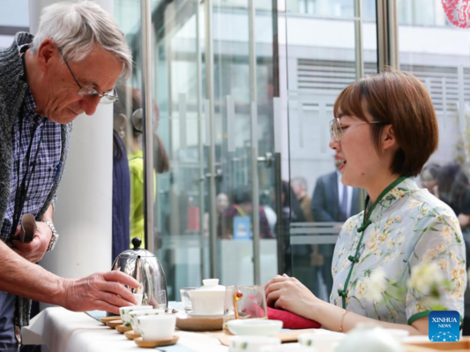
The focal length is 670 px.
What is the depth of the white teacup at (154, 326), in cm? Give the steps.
Endpoints: (138, 326), (175, 326)
Real size ~ 7.5 cm
Apparent size = 175 - 138 = 37 px
Distance from the camera = focal length * real size / apparent size = 670 * 7.5 / 37 = 135.8 cm
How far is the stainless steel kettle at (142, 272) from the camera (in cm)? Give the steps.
Endpoints: (124, 250), (167, 307)
Real size ~ 19.1 cm
Apparent size = sqrt((167 - 124)**2 + (307 - 250)**2) = 71 px
Distance from the camera = focal length * real size / apparent size = 670 * 19.1 / 71 = 180.2 cm
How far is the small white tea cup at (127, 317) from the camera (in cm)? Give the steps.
Endpoints: (119, 313), (152, 308)
Real size ~ 7.7 cm
Apparent size = sqrt((152 - 119)**2 + (313 - 308)**2) = 33 px
Distance from the camera = focal length * real size / apparent size = 670 * 7.7 / 33 = 156.3 cm
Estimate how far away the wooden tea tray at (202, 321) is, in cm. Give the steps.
Endpoints: (176, 321), (223, 324)
Real size ~ 10.9 cm
Apparent size = sqrt((223 - 176)**2 + (324 - 321)**2) = 47 px
Distance from the camera = focal length * real size / apparent size = 670 * 10.9 / 47 = 155.4 cm
